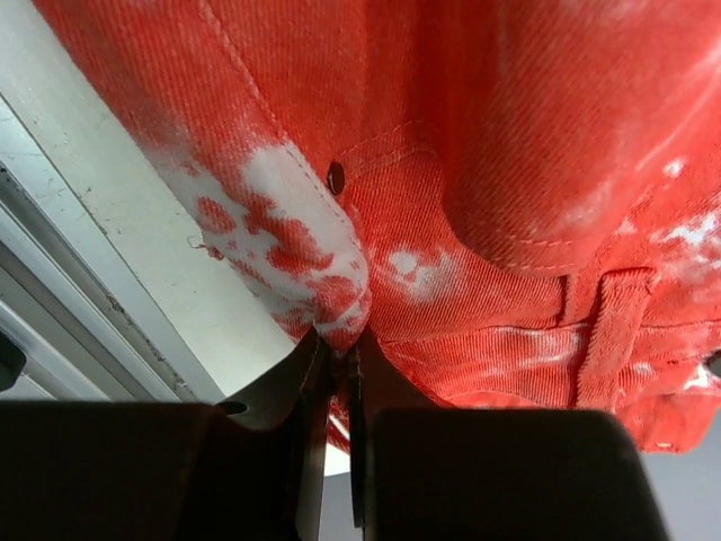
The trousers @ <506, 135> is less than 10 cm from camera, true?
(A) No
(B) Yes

(B)

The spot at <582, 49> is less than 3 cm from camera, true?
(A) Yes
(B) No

(B)

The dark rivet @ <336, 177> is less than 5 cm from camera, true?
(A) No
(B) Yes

(A)

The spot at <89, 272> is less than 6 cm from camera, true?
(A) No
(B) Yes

(A)

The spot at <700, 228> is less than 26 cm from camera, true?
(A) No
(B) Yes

(B)

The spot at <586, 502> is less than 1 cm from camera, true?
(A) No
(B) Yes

(A)

